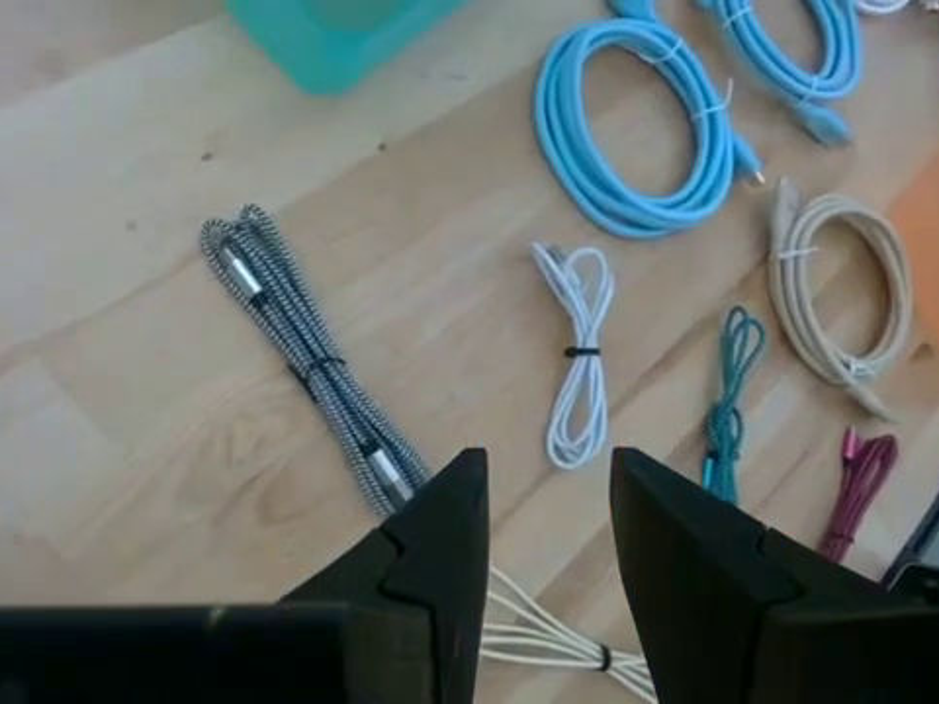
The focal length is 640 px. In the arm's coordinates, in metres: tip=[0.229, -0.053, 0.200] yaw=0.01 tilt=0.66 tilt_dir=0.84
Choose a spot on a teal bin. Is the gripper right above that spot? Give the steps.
Teal bin: at (329, 38)
Where the gripper would land: (306, 448)
Offset right in the image ≈ 0.005 m
Offset up in the image ≈ 0.206 m
Image right, in the arm's axes = (cos(yaw), sin(yaw)) = (cos(0.01), sin(0.01)) = (1.000, 0.010)
Image up, in the arm's axes = (-sin(yaw), cos(yaw)) = (-0.010, 1.000)
Move = offset right × image right + offset up × image up = 0.005 × (1.000, 0.010) + 0.206 × (-0.010, 1.000) = (0.003, 0.206) m
New position = tip + move = (0.229, -0.053) + (0.003, 0.206) = (0.232, 0.153) m
Distance to move = √(0.003² + 0.206²) = 0.206 m
Lined up (within 0.02 m)? 0.206 ≥ 0.02, so no
